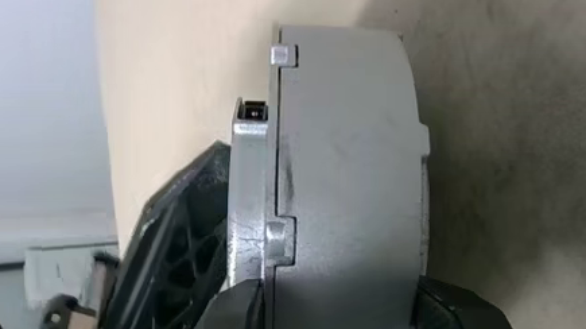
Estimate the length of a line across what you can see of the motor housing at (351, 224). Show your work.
Physical span ≈ 3.4 cm
Endpoints: (228, 223), (427, 226)
Span in the image = √((427 - 228)² + (226 - 223)²) = 199 px
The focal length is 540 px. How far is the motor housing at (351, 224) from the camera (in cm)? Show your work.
Depth = focal length · physical span / span in the image = 540 · 3.4 / 199 = 9.2 cm
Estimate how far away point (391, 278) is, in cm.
8.8
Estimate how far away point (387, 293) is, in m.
0.09
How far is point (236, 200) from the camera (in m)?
0.10
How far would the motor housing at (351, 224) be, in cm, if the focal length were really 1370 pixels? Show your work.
Depth = focal length · physical span / span in the image = 1370 · 3.4 / 199 = 23.4 cm
